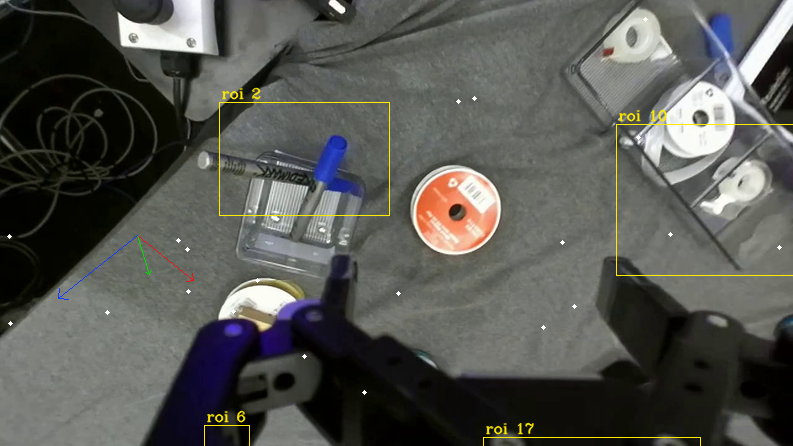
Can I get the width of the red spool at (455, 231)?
0.106 meters
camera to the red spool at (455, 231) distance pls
0.526 meters
